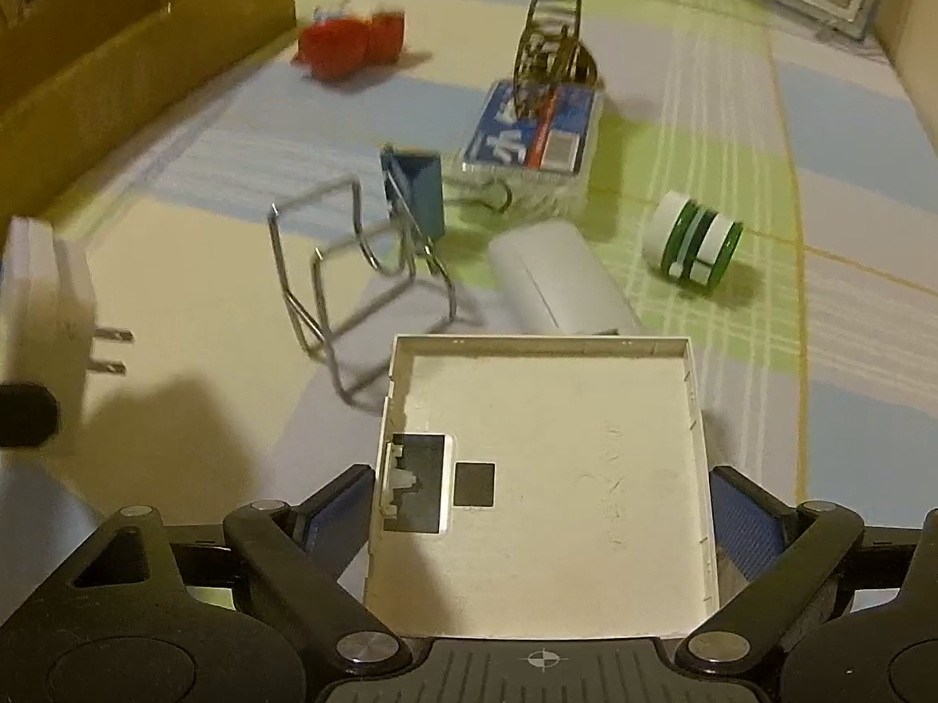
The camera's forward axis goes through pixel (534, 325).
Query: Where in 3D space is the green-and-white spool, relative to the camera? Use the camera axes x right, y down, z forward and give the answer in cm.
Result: (5.5, -3.3, 21.8)
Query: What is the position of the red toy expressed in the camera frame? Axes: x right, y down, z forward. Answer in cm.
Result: (-11.8, -16.8, 31.3)
